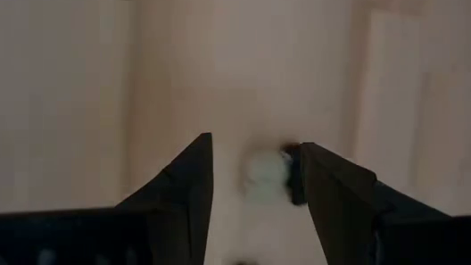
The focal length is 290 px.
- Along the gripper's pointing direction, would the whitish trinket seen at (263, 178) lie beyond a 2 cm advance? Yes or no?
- yes
